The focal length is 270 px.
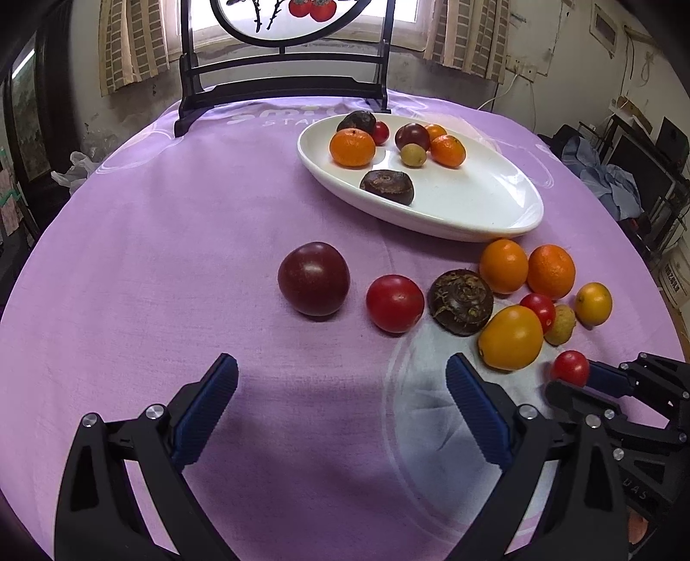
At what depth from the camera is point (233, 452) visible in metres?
0.101

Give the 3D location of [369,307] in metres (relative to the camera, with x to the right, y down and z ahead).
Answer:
(0.015, 0.013, 0.141)

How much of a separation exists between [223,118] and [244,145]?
155 millimetres

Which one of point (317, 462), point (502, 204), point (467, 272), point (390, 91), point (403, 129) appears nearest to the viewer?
point (317, 462)

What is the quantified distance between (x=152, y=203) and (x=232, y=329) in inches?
6.80

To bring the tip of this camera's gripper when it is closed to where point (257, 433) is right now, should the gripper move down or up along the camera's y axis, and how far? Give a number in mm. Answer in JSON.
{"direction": "down", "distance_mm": 37}

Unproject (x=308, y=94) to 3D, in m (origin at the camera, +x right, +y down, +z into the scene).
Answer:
(-0.058, -0.331, 0.375)

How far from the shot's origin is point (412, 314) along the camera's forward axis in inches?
5.32

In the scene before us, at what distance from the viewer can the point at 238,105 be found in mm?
387

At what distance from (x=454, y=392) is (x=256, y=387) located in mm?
95

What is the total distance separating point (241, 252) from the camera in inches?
6.94

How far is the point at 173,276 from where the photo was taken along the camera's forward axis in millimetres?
159

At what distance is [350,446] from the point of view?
10.9cm

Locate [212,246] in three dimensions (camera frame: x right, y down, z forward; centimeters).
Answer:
(-9.5, -2.8, 17.8)

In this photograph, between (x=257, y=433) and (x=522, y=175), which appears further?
(x=522, y=175)

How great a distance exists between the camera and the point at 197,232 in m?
0.185

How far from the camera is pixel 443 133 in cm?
28.3

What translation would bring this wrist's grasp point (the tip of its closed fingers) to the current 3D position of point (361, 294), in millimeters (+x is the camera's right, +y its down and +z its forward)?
(12, -28, 32)

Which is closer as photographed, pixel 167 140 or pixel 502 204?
pixel 502 204

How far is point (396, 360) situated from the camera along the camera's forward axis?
138 mm

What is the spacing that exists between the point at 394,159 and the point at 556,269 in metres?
0.201

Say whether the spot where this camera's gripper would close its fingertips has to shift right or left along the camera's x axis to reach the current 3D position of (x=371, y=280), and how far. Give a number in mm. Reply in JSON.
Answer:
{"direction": "right", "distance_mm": 20}

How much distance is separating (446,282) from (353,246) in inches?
2.74

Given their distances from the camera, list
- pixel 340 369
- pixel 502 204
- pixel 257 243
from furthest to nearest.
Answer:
pixel 502 204 > pixel 257 243 > pixel 340 369

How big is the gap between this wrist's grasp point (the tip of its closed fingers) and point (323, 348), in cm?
1.3

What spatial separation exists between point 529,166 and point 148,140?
0.628m

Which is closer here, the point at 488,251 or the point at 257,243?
the point at 488,251
